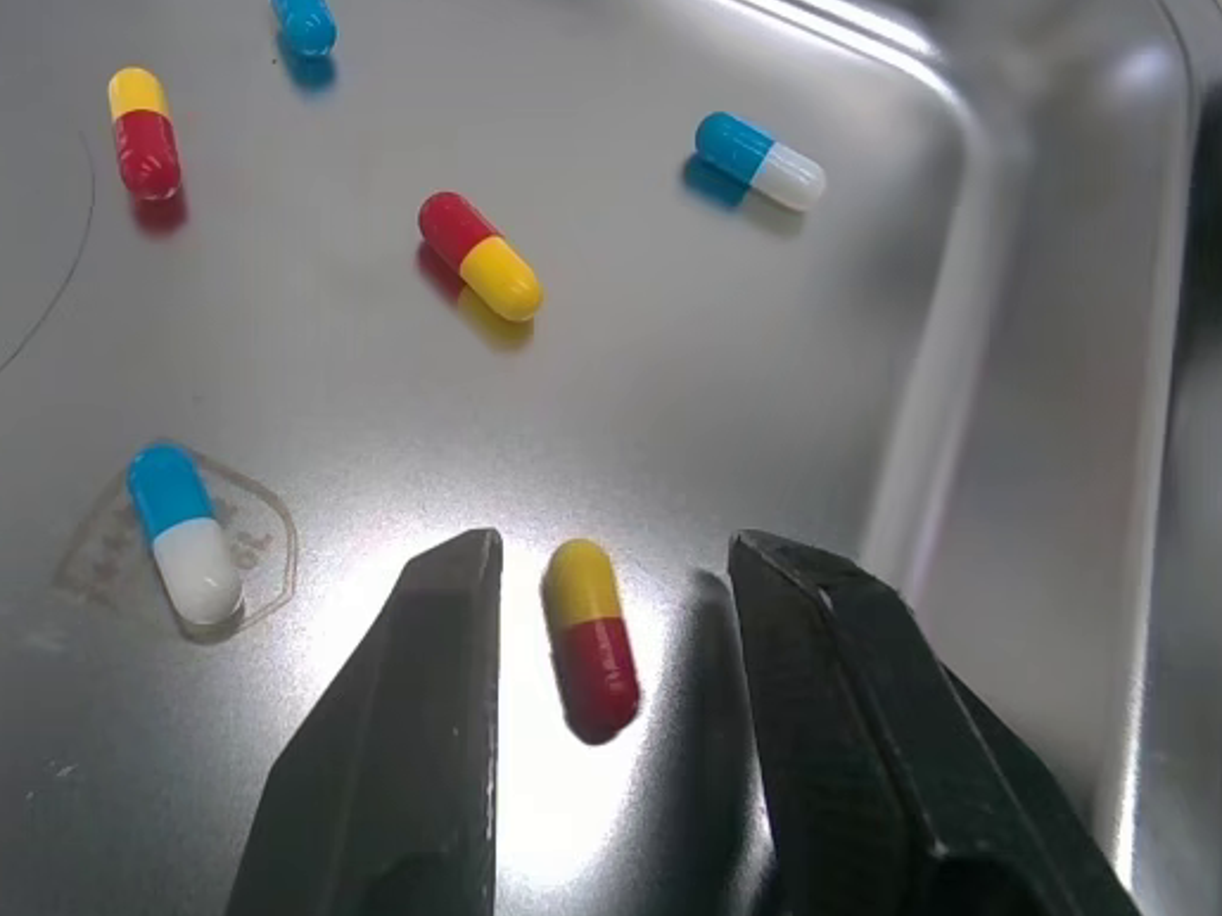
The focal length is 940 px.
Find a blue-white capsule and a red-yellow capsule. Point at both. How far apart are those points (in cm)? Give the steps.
Blue-white capsule: pixel (732, 141), depth ≈ 13.3 cm
Red-yellow capsule: pixel (594, 660), depth ≈ 9.7 cm
Offset in the image plane ≈ 7.1 cm
Depth offset = 13.3 - 9.7 = 3.6 cm
Total distance = √(offset in the image plane² + depth offset²) = √(7.1² + 3.6²) = 8.0 cm
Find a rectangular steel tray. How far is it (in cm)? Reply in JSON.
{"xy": [964, 378], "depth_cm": 12.4}
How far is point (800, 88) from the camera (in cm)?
15.0
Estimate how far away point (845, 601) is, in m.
0.079
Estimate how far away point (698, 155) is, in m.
0.140
